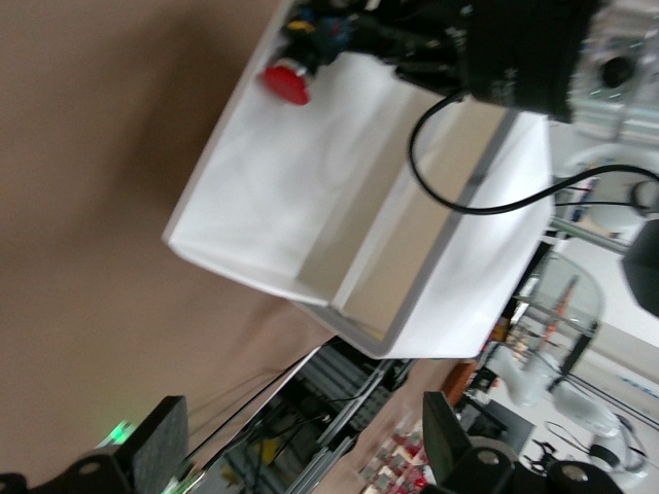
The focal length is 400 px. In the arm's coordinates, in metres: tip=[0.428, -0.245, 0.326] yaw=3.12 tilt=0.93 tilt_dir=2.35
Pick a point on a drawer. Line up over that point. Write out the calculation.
Drawer: at (277, 196)
Where the gripper would land: (57, 156)
Offset right in the image ≈ 0.129 m
Offset up in the image ≈ -0.037 m
Image right, in the arm's axes = (cos(yaw), sin(yaw)) = (cos(3.12), sin(3.12)) = (-1.000, 0.022)
Image up, in the arm's axes = (-sin(yaw), cos(yaw)) = (-0.022, -1.000)
Move = offset right · image right + offset up · image up = 0.129 · (-1.000, 0.022) + (-0.037) · (-0.022, -1.000) = (-0.128, 0.040) m
Goal = tip + move = (0.428, -0.245) + (-0.128, 0.040) = (0.300, -0.205) m
Distance to move = √((-0.128)² + 0.040²) = 0.134 m
Already lined up (within 0.02 m)? 0.134 ≥ 0.02, so no
